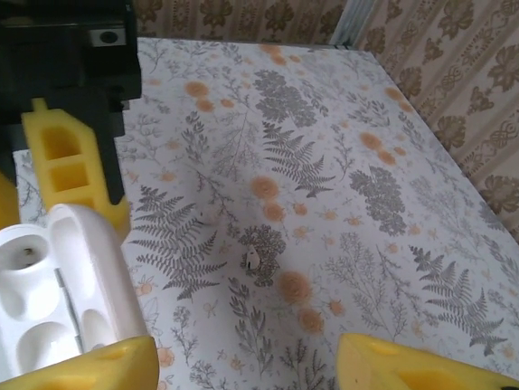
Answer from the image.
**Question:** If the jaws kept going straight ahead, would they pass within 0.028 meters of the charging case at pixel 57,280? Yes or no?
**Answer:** No.

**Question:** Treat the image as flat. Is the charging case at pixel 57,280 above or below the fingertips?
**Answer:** Above.

